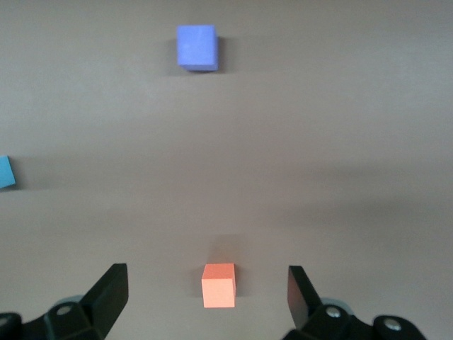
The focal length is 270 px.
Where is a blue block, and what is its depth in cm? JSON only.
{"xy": [197, 39], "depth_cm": 43.8}
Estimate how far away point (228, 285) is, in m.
0.53
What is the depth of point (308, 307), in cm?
11.3
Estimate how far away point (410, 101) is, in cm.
49.5
